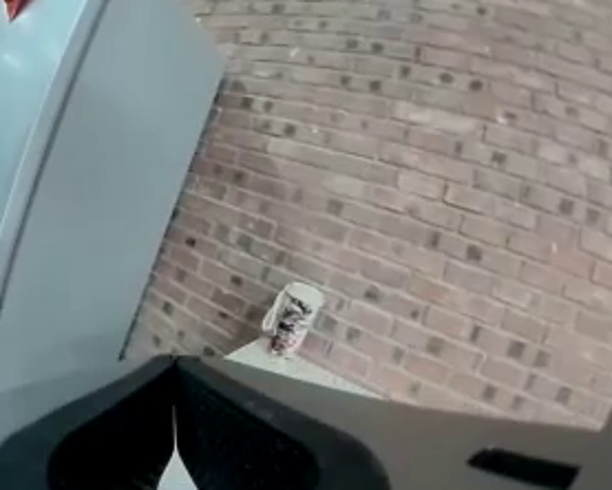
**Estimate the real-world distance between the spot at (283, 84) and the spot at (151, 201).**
20.5 in.

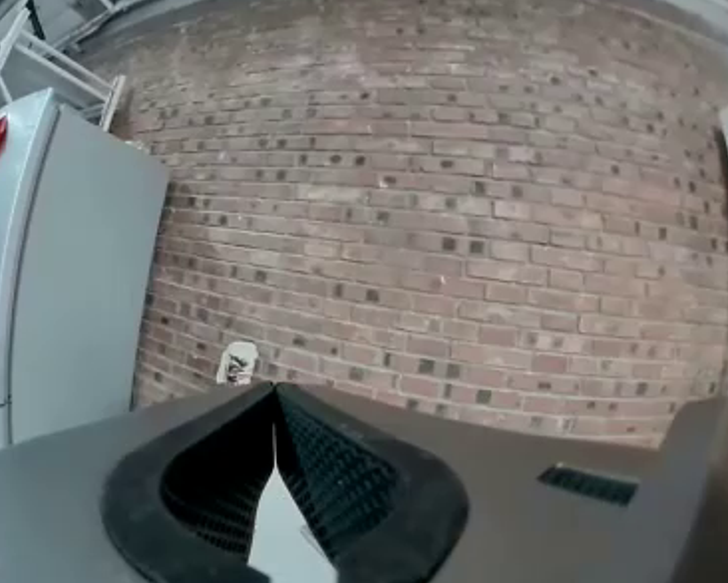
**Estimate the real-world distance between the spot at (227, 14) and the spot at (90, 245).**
48.6 in.

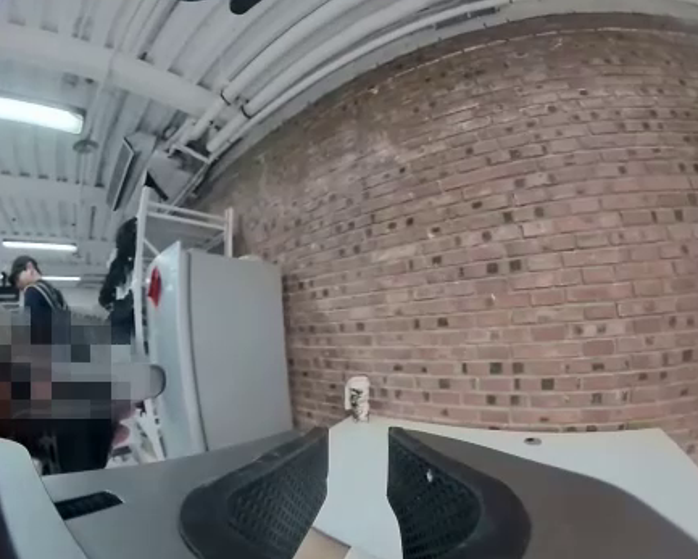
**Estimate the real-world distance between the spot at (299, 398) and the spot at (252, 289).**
25.0 in.

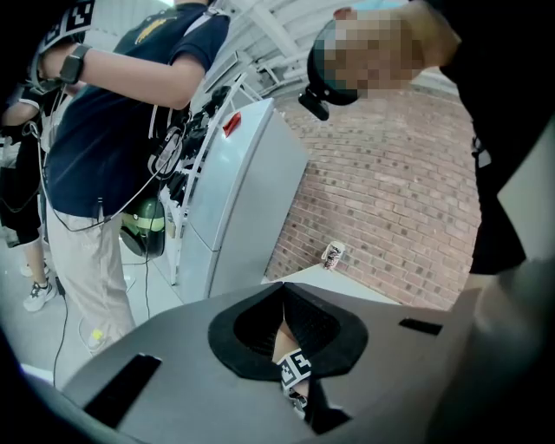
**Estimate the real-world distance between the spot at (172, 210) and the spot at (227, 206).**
38.4 in.

